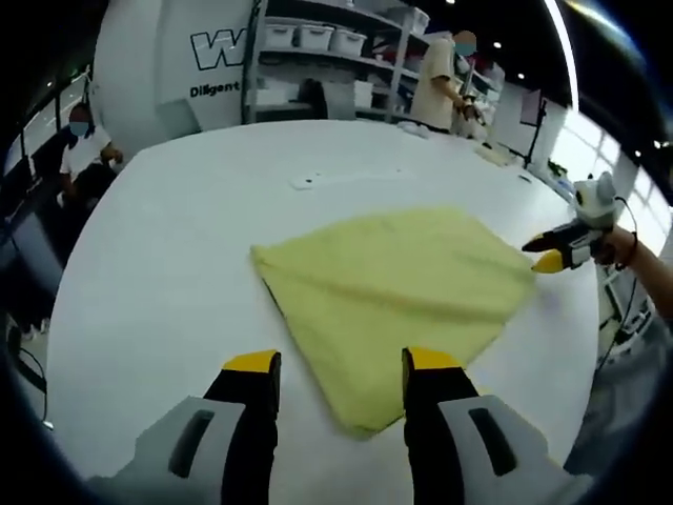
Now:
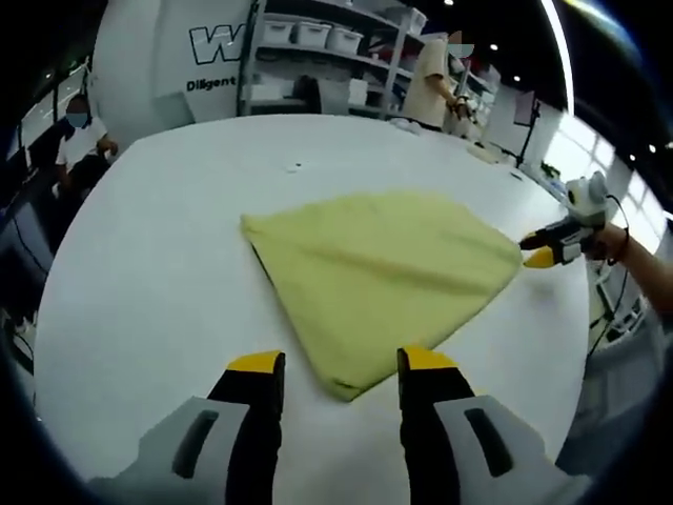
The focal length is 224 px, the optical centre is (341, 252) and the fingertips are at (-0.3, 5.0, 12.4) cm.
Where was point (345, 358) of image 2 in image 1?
[362, 400]
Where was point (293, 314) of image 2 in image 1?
[311, 358]
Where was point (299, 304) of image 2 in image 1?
[315, 346]
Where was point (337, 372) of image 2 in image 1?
[355, 415]
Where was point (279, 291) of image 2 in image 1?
[293, 332]
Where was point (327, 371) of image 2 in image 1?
[345, 414]
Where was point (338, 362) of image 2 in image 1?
[356, 405]
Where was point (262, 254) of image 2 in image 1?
[275, 290]
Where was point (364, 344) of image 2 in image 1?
[379, 385]
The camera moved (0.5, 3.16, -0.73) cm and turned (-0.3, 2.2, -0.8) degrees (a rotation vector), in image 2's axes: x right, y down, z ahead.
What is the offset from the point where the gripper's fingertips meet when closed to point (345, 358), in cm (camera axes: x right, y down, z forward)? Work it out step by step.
Match in image 1: (362, 400)
Lens distortion: too large to triangulate
Depth by eye ~ 14.6 cm
Right of the camera ~ 0.3 cm
Down from the camera ~ 7.5 cm
From the fingertips = (right, down, depth) - fingertips = (0.3, 7.5, 14.6) - (-0.3, 5.0, 12.4) = (0.6, 2.5, 2.2) cm
Would closing now pinch that exact spot? no
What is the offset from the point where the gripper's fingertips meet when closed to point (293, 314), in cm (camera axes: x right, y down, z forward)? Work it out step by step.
Match in image 1: (311, 358)
Lens distortion: too large to triangulate
Depth by eye ~ 16.4 cm
Right of the camera ~ -3.6 cm
Down from the camera ~ 4.7 cm
From the fingertips = (right, down, depth) - fingertips = (-3.6, 4.7, 16.4) - (-0.3, 5.0, 12.4) = (-3.3, -0.3, 4.0) cm
Would closing now pinch that exact spot? no
